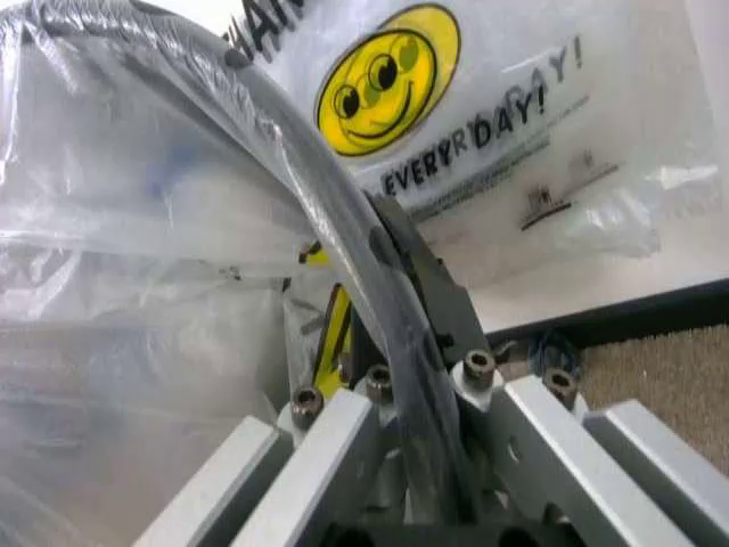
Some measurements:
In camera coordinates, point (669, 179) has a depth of 247 millimeters.
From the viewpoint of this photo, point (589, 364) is 468 millimeters away.
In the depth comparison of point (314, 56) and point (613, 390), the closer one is point (314, 56).
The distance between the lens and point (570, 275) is 423 millimeters.
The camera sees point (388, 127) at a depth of 293 millimeters.
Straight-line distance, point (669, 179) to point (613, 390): 259 millimeters.
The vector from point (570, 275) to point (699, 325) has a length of 151 millimeters.
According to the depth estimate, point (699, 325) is 415 millimeters from the camera.
